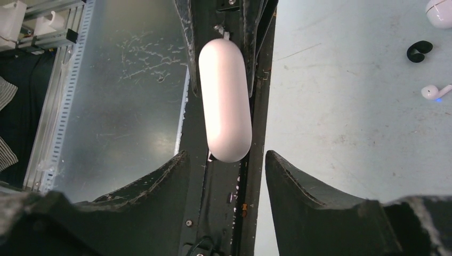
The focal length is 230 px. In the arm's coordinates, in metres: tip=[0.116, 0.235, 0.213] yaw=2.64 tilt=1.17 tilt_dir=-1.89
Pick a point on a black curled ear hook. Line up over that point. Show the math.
Black curled ear hook: at (422, 46)
Spot straight below the gripper: (226, 155)
Offset right in the picture ≈ 0.186 m
Offset up in the picture ≈ 0.148 m
Picture right, in the arm's axes = (cos(yaw), sin(yaw)) = (cos(2.64), sin(2.64)) = (-0.877, 0.481)
Picture up, in the arm's axes = (-sin(yaw), cos(yaw)) = (-0.481, -0.877)
Move = offset right * picture right + offset up * picture up = 0.186 * (-0.877, 0.481) + 0.148 * (-0.481, -0.877) = (-0.234, -0.040) m
Goal = tip + move = (0.116, 0.235) + (-0.234, -0.040) = (-0.118, 0.195) m
Distance to move = sqrt((-0.234)^2 + (-0.040)^2) = 0.237 m
Already lined up (within 0.02 m)? 0.237 >= 0.02, so no
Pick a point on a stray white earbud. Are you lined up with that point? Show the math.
Stray white earbud: at (430, 93)
Spot straight below the gripper: (226, 155)
Offset right in the picture ≈ 0.182 m
Offset up in the picture ≈ 0.086 m
Picture right, in the arm's axes = (cos(yaw), sin(yaw)) = (cos(2.64), sin(2.64)) = (-0.877, 0.481)
Picture up, in the arm's axes = (-sin(yaw), cos(yaw)) = (-0.481, -0.877)
Move = offset right * picture right + offset up * picture up = 0.182 * (-0.877, 0.481) + 0.086 * (-0.481, -0.877) = (-0.201, 0.012) m
Goal = tip + move = (0.116, 0.235) + (-0.201, 0.012) = (-0.085, 0.247) m
Distance to move = sqrt((-0.201)^2 + 0.012^2) = 0.201 m
Lined up (within 0.02 m)? 0.201 >= 0.02, so no
